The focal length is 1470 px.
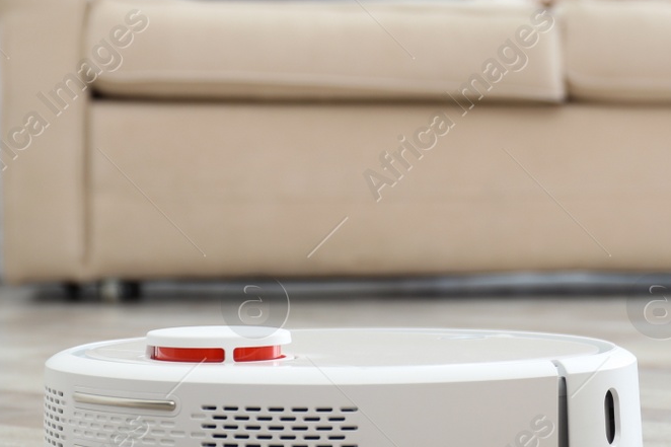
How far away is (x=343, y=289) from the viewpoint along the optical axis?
301 cm

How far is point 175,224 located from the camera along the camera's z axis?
2559mm

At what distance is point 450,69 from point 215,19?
1.35 ft

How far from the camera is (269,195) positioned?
2.57 meters

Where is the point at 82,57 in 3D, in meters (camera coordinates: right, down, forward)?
(-0.43, -0.29, 2.57)

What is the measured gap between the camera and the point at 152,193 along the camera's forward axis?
8.40 ft

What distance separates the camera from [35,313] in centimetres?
235

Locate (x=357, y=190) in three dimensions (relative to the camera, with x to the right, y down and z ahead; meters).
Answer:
(0.04, -0.06, 2.57)

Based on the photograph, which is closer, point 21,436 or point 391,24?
point 21,436

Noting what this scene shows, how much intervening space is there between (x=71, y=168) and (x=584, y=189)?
0.89 meters

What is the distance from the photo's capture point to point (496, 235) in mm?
2591

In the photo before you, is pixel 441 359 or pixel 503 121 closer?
pixel 441 359

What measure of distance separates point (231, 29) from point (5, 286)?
0.94 metres

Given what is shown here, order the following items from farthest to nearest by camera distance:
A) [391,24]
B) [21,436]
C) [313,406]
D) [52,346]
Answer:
1. [391,24]
2. [52,346]
3. [21,436]
4. [313,406]

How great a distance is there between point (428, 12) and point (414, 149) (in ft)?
0.79

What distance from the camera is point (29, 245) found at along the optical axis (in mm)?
2571

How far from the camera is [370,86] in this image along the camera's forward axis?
8.30ft

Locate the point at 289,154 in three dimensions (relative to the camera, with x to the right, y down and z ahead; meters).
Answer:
(-0.08, -0.12, 2.57)

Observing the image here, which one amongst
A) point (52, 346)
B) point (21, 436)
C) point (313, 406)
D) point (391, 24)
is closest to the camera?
point (313, 406)

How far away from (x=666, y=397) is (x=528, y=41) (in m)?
1.33

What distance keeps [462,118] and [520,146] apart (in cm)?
11

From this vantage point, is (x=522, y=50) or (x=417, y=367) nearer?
(x=417, y=367)

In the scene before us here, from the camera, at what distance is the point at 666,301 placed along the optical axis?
8.51 feet
